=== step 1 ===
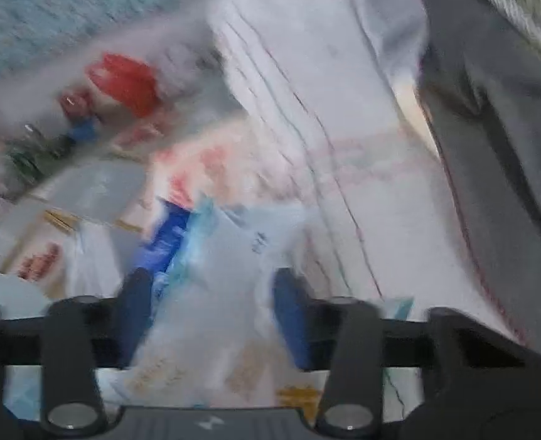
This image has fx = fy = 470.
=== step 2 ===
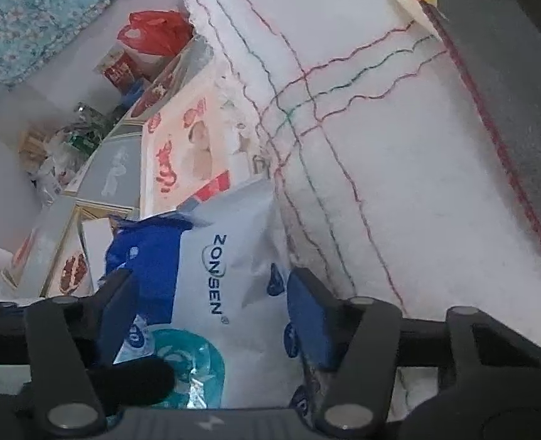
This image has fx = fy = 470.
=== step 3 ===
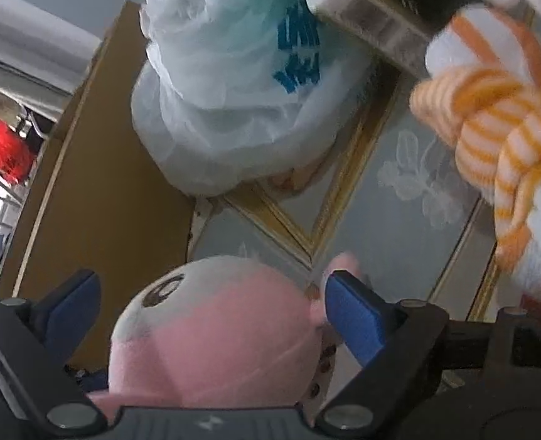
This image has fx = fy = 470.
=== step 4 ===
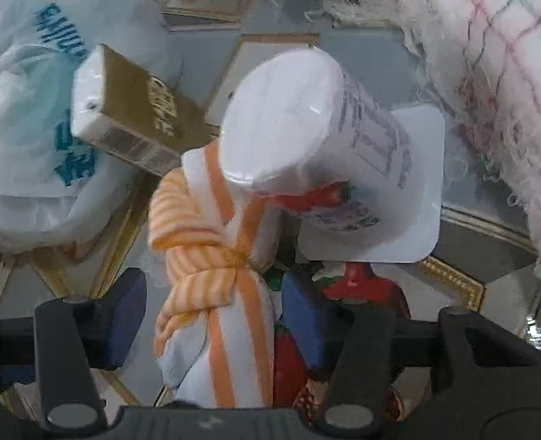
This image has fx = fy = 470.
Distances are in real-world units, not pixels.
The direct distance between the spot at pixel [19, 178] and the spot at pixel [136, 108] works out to 3.6 inches.
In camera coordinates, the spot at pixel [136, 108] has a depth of 8.3 inches.
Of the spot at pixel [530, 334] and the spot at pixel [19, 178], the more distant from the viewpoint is the spot at pixel [19, 178].
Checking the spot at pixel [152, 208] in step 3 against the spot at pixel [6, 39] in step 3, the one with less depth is the spot at pixel [152, 208] in step 3.
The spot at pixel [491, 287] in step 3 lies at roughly 5.8 inches from the camera.
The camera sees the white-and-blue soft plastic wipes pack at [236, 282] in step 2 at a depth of 5.3 inches.
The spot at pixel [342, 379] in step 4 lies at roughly 2.8 inches from the camera.
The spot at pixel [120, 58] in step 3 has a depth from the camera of 16.0 inches.
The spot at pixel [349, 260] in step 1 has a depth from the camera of 9.6 inches.
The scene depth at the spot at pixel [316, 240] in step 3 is 9.2 inches.
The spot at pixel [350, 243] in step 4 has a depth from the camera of 7.3 inches.
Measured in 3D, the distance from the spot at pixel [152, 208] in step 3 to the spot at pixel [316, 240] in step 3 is 7.2 inches.
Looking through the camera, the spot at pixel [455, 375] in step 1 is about 2.7 inches away.
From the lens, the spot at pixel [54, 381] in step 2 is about 2.5 inches away.
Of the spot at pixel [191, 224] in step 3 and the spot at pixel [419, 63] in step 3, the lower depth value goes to the spot at pixel [419, 63] in step 3.
